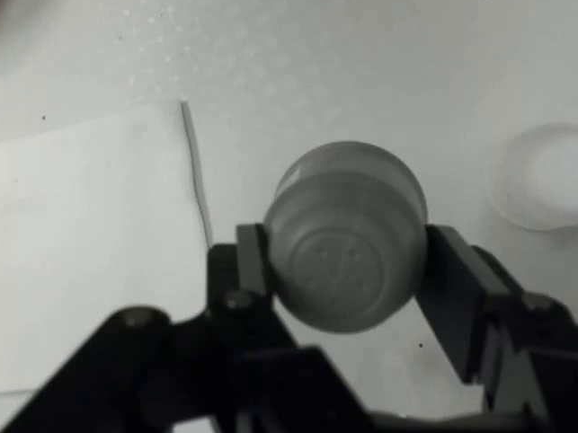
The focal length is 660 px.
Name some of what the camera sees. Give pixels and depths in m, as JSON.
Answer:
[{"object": "white tray", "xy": [407, 45], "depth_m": 0.316}, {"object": "salt cellar", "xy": [345, 237], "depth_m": 0.150}]

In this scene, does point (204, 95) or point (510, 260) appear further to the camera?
point (204, 95)

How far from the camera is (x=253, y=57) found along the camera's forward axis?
0.34 m

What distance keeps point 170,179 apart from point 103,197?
40 millimetres

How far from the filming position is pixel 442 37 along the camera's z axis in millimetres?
312

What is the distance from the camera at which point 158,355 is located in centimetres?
11.2

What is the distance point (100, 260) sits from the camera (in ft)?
1.15

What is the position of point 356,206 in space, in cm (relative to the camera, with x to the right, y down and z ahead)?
(1.5, -0.2, 15.4)

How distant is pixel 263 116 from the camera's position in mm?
334

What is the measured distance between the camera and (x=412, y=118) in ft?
1.04

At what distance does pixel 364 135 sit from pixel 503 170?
0.210ft

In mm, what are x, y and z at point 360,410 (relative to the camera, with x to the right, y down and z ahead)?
(10, 27, 95)

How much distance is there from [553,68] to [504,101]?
0.077 ft

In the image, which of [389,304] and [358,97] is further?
[358,97]

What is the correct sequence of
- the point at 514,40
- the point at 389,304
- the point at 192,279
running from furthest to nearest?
1. the point at 192,279
2. the point at 514,40
3. the point at 389,304

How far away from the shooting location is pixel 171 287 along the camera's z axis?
34.2 cm

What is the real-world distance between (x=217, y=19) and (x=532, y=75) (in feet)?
0.50

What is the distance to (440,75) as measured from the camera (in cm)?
31.3
